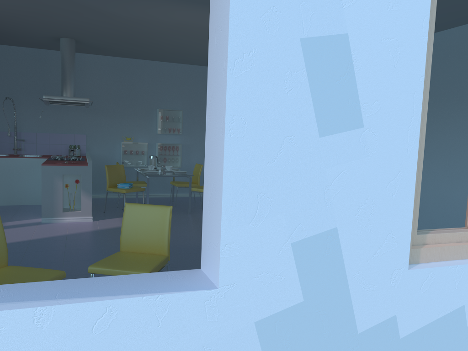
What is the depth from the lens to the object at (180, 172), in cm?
638.3
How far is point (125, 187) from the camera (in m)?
5.966
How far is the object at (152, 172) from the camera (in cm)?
621.5
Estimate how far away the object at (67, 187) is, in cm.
527.5
